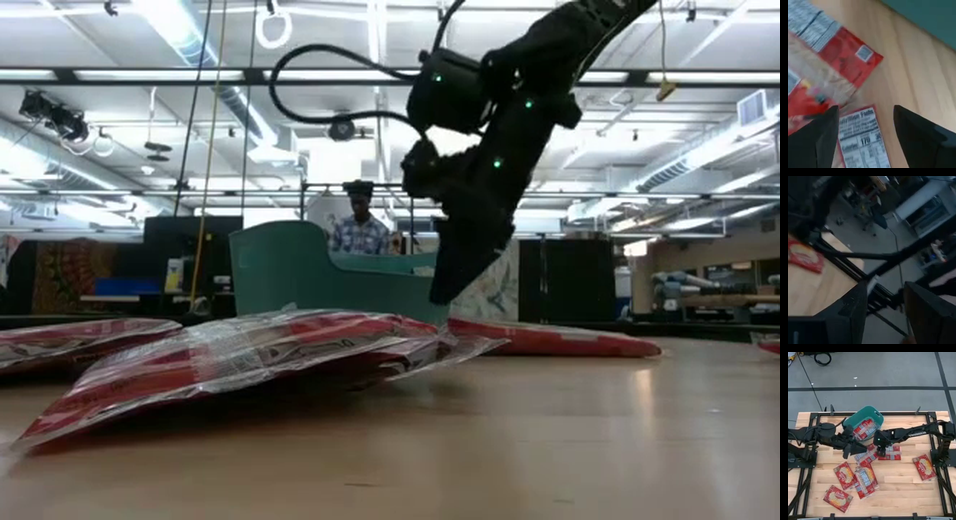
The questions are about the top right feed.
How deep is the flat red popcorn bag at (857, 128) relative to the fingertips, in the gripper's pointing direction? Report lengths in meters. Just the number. 0.022
